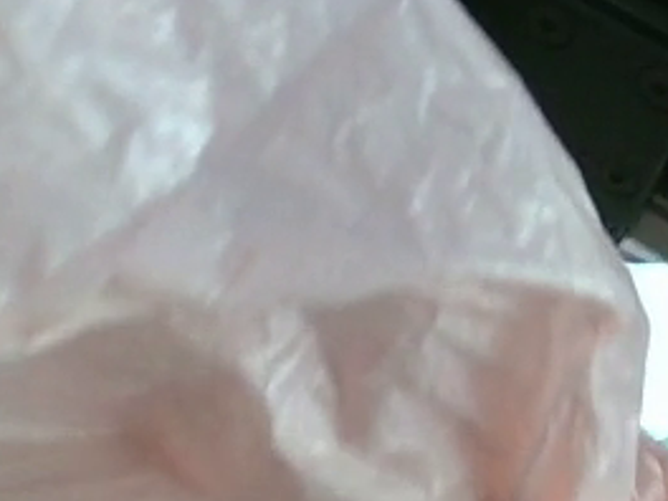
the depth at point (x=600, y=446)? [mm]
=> 91
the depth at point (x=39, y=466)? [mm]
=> 92
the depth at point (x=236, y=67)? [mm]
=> 94
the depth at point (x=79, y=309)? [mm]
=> 88
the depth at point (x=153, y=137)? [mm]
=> 91
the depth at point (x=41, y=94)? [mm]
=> 90
